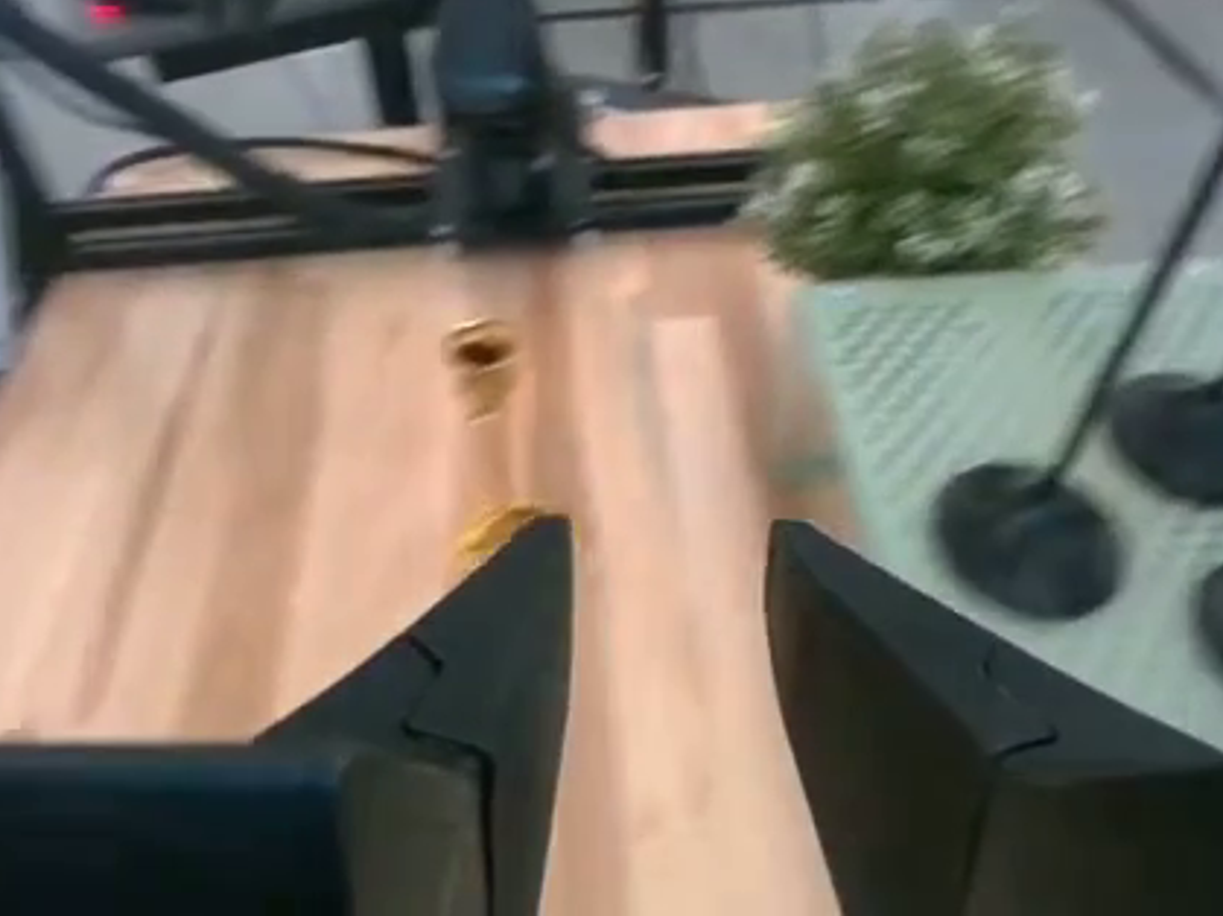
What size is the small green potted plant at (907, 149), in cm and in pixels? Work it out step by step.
Actual size: about 15.0 cm
Endpoints: (768, 157), (1072, 140)
Size in pixels = sqrt((1072 - 768)^2 + (157 - 140)^2) = 304 px
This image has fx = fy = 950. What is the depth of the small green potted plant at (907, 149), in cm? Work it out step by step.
Distance = focal length * actual size / size in pixels = 950 * 15.0 / 304 = 46.9 cm
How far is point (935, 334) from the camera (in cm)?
44.2
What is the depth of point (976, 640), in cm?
7.5
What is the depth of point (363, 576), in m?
0.52
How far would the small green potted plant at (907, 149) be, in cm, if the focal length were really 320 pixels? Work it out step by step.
Distance = focal length * actual size / size in pixels = 320 * 15.0 / 304 = 15.8 cm
